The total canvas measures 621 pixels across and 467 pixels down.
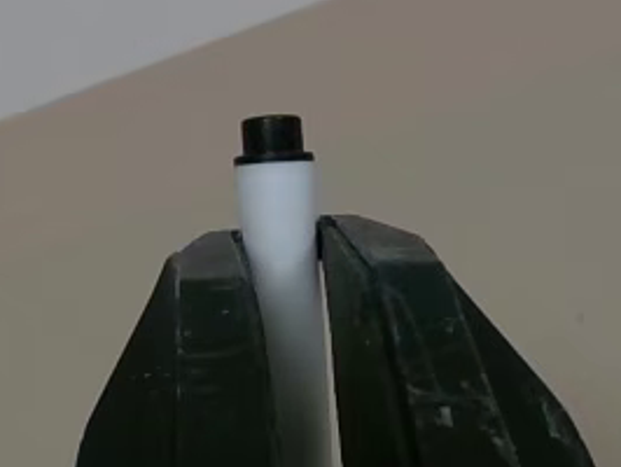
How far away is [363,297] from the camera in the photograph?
80mm

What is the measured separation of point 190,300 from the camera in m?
0.077

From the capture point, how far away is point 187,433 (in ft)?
0.213

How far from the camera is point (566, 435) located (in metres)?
0.068

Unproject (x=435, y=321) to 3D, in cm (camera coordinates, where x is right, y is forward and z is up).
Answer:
(1.0, 7.5, -0.7)

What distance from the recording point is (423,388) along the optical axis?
0.070 m

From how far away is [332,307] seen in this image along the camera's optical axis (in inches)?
3.63

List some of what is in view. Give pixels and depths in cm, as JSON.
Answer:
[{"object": "thinner marker", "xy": [276, 269], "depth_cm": 9.6}]

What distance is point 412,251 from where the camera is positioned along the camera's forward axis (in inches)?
3.33

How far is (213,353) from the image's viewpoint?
2.79 inches
